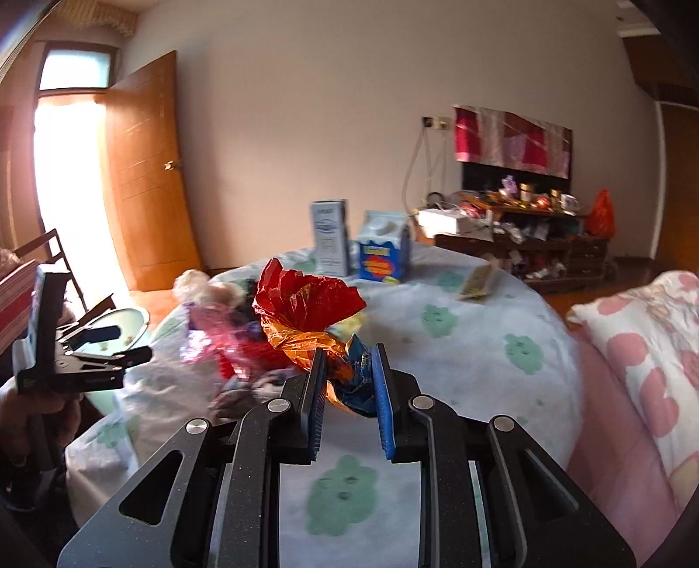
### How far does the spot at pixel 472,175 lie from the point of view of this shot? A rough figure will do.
about 1.5 m

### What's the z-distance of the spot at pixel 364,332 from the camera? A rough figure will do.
about 0.3 m

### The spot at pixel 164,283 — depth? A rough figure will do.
about 1.9 m

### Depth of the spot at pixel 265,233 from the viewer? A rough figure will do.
about 1.9 m

